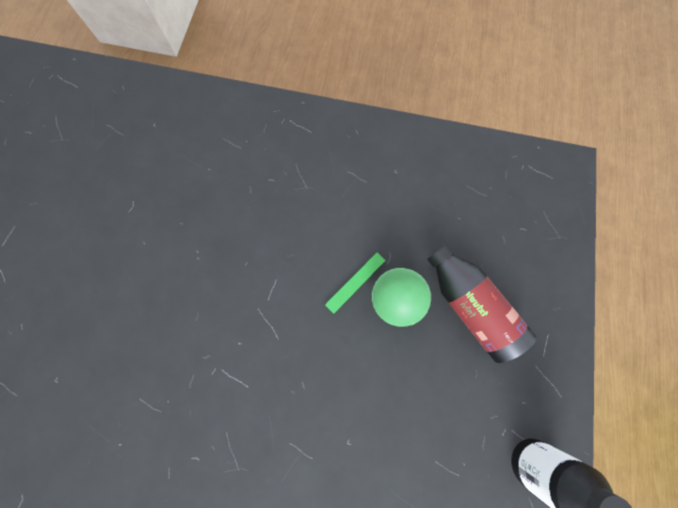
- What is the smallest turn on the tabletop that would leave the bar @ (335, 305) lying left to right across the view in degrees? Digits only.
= 45
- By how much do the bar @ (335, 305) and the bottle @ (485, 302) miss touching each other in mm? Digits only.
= 51
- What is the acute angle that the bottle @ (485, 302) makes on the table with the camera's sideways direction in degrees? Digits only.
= 54
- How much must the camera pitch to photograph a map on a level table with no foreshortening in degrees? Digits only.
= 14
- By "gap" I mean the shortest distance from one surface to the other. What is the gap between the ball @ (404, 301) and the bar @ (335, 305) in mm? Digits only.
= 18
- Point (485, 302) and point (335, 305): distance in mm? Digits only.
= 171
